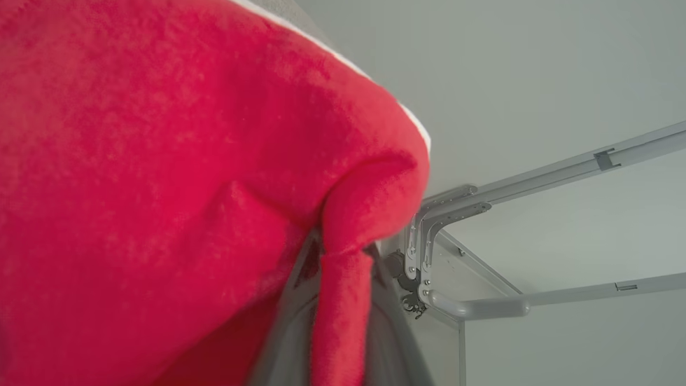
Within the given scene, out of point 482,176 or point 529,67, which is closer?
point 529,67

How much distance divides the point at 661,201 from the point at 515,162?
0.326 m

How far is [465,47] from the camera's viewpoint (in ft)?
1.860

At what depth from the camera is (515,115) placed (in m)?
0.648

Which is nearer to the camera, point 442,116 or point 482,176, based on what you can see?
point 442,116

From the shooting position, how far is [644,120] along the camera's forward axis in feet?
2.003

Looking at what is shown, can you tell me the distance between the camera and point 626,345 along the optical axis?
1.915 feet

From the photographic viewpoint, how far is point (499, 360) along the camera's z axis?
705 millimetres

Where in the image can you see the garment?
(94,167)

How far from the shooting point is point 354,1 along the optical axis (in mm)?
535

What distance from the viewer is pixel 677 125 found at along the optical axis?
0.601 metres

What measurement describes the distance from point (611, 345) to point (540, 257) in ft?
1.327

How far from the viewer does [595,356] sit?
60.3cm

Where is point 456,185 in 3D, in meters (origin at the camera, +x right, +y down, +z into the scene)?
(0.262, -0.018, 0.817)

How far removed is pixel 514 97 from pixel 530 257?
1.826 feet

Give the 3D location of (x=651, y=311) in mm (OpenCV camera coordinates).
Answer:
(534, 205, 594)

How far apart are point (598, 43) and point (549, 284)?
0.809 meters

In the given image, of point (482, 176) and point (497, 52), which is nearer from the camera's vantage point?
point (497, 52)
